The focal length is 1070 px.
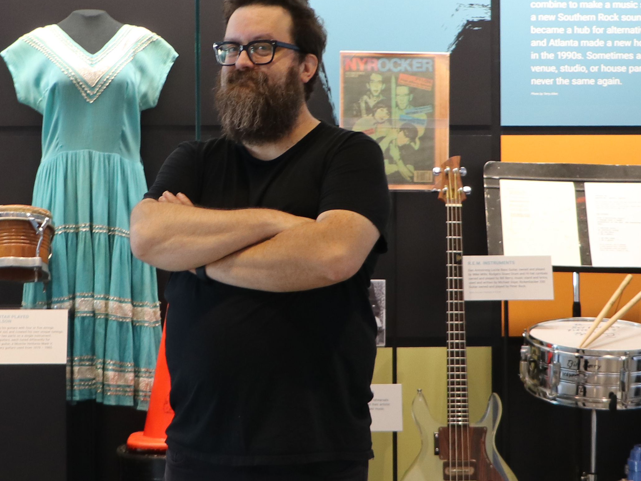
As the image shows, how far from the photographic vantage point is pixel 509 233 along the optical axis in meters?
3.89

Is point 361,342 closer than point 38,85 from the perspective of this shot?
Yes

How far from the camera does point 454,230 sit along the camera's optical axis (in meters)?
3.70

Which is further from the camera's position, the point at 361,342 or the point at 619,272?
the point at 619,272

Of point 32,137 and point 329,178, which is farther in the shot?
point 32,137

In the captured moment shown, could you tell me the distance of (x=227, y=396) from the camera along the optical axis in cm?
206

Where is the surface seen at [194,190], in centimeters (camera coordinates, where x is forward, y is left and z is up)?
(219, 26, 10)

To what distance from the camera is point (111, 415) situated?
13.0ft

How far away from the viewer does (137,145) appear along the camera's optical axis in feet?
12.6

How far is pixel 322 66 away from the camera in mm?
2499

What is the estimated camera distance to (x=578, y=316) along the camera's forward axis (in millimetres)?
3963

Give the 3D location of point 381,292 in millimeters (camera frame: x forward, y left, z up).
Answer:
(3958, -216, -187)

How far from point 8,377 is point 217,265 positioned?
1.60 meters

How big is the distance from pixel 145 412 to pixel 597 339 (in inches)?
61.9

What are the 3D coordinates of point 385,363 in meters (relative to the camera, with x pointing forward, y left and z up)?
(3.98, -0.23, -0.44)

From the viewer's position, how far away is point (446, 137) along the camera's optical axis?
13.1 ft

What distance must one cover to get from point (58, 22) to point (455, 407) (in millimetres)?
1974

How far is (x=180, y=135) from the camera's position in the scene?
3972 millimetres

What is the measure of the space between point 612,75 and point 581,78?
0.12 metres

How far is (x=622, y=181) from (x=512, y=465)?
43.6 inches

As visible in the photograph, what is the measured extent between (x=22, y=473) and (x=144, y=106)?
4.44ft
